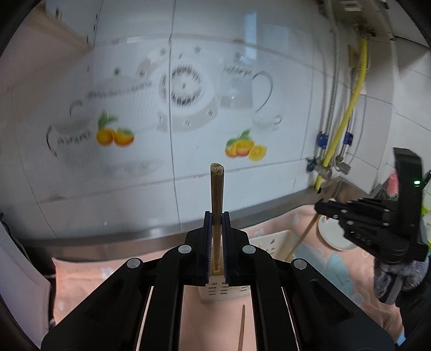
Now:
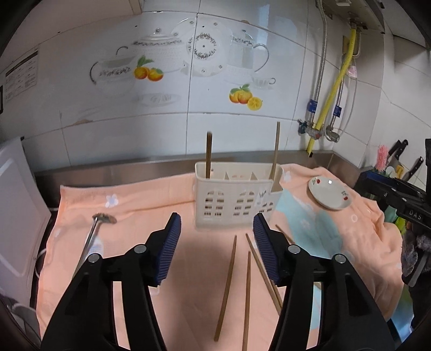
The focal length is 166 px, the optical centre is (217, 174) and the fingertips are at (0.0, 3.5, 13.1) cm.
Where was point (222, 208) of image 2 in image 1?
[227, 289]
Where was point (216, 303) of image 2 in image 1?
out of view
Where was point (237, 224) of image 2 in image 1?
[244, 295]
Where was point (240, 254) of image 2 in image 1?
[249, 324]
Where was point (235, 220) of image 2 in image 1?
[242, 293]
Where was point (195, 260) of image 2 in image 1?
[204, 336]
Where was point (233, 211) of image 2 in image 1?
[240, 289]
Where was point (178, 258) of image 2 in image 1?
[187, 336]
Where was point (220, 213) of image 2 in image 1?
[226, 292]
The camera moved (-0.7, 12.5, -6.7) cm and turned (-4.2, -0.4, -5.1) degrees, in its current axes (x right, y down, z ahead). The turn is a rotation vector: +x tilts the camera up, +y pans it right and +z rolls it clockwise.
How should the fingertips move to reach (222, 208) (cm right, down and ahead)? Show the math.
Match in image 1: (227, 289)
Lens distortion: too large to triangulate
Depth by eye ≈ 33.4 cm
Right of the camera = (x - centre x) * depth / focal length = (222 - 217) * 33.4 / 166 = 1.0 cm
Down from the camera = (y - centre y) * depth / focal length = (208 - 174) * 33.4 / 166 = 6.8 cm
Offset = (right, down, depth) - fingertips = (1.0, 6.8, 33.4) - (0.0, 3.5, 13.1) = (1.0, 3.3, 20.3) cm
Between the fingers? no
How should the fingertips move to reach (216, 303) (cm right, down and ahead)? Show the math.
Match in image 1: out of view, so can't triangulate
Depth by eye ≈ 22.5 cm
Right of the camera ≈ -0.1 cm
Down from the camera ≈ 22.3 cm
Offset = (right, down, depth) - fingertips = (-0.1, 22.3, 22.5) - (0.0, 3.5, 13.1) = (-0.1, 18.8, 9.4) cm
Between the fingers? no
